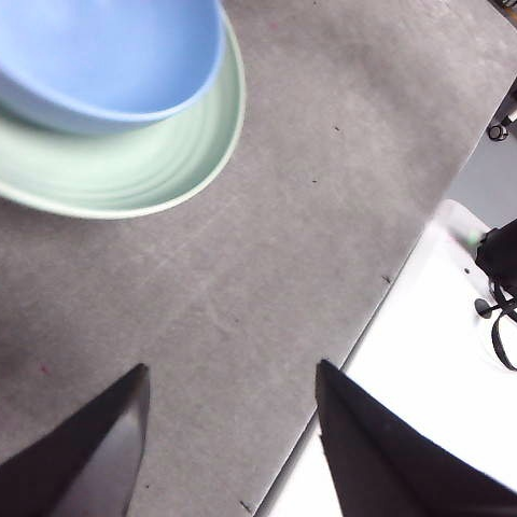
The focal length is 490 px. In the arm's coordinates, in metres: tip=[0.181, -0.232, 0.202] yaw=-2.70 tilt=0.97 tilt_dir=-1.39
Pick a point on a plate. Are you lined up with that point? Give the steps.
Plate: pixel (130, 173)
Where the gripper would land if lowered vertically: (118, 482)
Error right in the picture: about -0.022 m (as if seen from straight overhead; perspective puts the point's pixel right of the landing spot)
Error up in the picture: about 0.181 m
Picture right, in the arm's axes = (cos(yaw), sin(yaw)) = (cos(-2.70), sin(-2.70)) = (-0.904, -0.427)
Picture up, in the arm's axes = (-sin(yaw), cos(yaw)) = (0.427, -0.904)
Move = error right * picture right + error up * picture up = -0.022 * (-0.904, -0.427) + 0.181 * (0.427, -0.904) = (0.097, -0.154) m
Target = tip + move = (0.181, -0.232) + (0.097, -0.154) = (0.278, -0.386) m
Distance to move = sqrt(0.097^2 + (-0.154)^2) = 0.182 m
Lined up (within 0.02 m)? 0.182 >= 0.02, so no
